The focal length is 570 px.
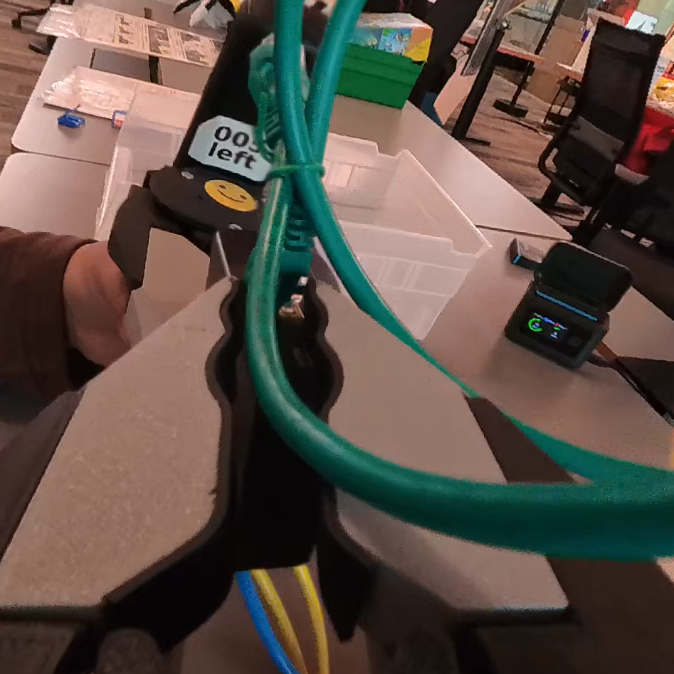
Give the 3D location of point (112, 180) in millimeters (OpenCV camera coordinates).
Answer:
(-195, -135, 470)

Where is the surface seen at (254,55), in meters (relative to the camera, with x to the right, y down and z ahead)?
(-0.022, -0.071, 0.143)

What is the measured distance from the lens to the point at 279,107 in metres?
0.126

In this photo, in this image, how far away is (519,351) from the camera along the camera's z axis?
55.8cm

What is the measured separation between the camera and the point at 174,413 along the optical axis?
89 millimetres

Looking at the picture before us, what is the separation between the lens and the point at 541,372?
537mm

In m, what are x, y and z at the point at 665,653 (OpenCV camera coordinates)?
(0.033, 0.033, 0.064)

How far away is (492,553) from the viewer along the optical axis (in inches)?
2.85

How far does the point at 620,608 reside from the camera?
0.224 feet

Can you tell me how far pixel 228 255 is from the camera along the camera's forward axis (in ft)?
0.558

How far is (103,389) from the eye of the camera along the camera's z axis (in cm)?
9.1

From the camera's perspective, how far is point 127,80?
857mm
